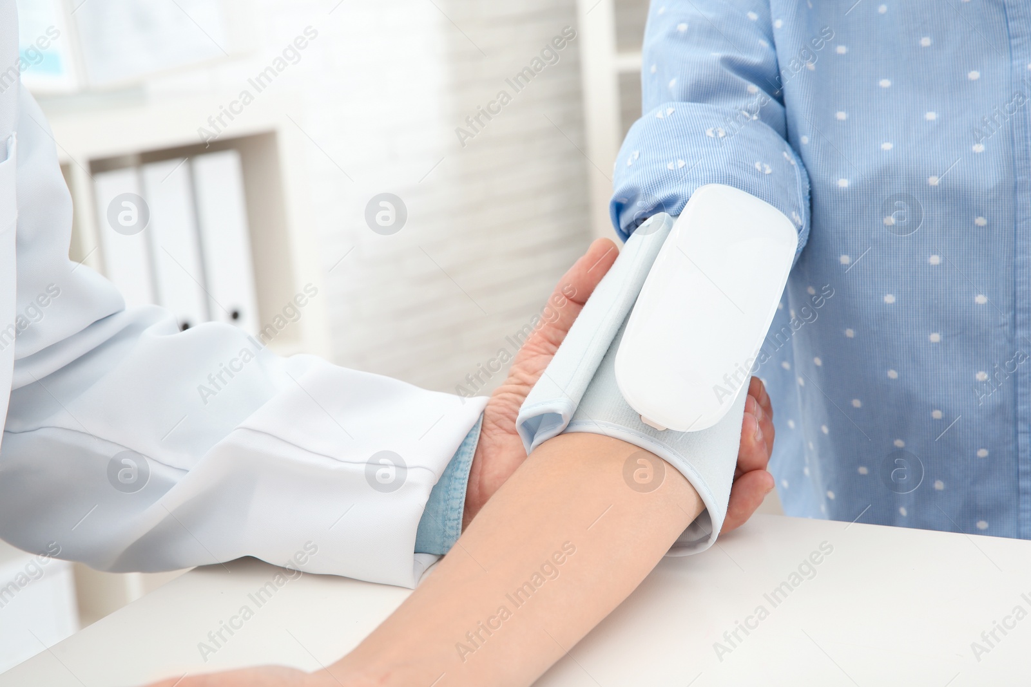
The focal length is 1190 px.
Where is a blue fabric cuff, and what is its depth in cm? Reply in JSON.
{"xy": [448, 499], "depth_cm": 70.1}
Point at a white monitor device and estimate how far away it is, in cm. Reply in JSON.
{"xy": [704, 308], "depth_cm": 62.7}
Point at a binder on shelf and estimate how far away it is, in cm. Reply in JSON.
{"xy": [226, 239], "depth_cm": 157.6}
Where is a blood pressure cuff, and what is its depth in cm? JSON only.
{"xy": [606, 405], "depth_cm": 66.7}
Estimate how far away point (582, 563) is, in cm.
61.1
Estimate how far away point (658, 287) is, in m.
0.64
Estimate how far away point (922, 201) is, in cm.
77.8
